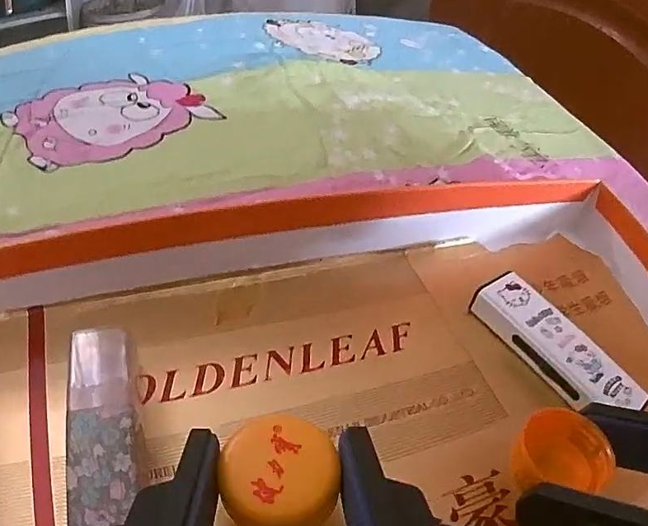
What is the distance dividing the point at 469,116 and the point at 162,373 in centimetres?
26.9

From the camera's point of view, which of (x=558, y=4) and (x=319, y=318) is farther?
(x=558, y=4)

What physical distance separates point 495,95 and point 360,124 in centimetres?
14.8

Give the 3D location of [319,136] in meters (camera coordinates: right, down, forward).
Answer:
(-0.002, -0.070, 0.273)

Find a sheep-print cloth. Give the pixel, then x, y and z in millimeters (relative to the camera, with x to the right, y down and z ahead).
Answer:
(204, 109), at (-68, -92, 283)

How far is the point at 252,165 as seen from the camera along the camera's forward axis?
0.808 feet

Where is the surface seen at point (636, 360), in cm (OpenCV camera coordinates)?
(13.6, 3.8, 18.5)

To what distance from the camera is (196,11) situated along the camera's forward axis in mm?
1007

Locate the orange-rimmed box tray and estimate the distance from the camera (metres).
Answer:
[254, 224], 0.176 metres

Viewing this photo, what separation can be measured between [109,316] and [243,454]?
8.4 centimetres

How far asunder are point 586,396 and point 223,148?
20.3cm

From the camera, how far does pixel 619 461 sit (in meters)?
0.122

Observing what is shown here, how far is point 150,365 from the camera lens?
0.508ft

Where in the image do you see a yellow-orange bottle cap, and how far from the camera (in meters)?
(279,479), 0.105 meters

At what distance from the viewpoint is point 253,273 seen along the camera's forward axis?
7.42 inches

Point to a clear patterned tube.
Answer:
[101,421]

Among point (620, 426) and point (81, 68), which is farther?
point (81, 68)

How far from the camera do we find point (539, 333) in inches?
6.75

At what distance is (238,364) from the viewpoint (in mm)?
160

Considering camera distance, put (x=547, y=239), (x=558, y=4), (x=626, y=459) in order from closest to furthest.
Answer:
(x=626, y=459) < (x=547, y=239) < (x=558, y=4)

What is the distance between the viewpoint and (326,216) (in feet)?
0.607
